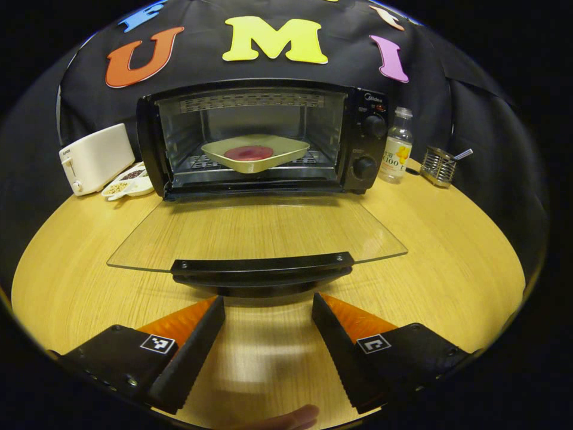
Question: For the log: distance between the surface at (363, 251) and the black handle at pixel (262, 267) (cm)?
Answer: 13.4 centimeters.

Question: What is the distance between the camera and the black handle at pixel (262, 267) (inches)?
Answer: 4.7 inches.

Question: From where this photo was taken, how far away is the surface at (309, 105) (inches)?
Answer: 9.4 inches.

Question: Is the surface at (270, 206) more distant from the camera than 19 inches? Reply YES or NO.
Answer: NO.

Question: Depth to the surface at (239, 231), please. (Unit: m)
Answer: 0.224 meters.

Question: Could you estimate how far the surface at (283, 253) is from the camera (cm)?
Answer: 19.6 centimeters.

